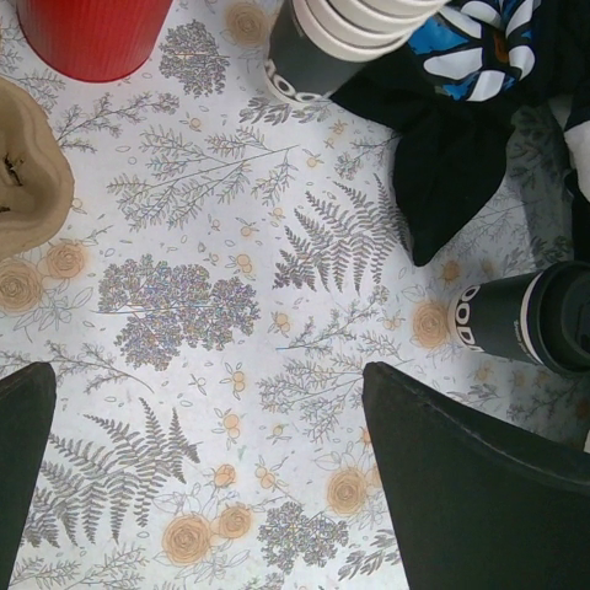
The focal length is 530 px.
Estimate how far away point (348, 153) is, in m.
0.473
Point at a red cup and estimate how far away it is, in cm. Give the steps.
Position in the image: (91, 36)
Opposite edges: (28, 41), (155, 41)
Size in the image = 155 - 28 = 127 px
Physical size ≈ 9.0 cm
Distance = focal length × physical size / size in the image = 530 × 9.0 / 127 = 37.6 cm
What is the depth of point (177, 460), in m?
0.419
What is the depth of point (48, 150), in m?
0.322
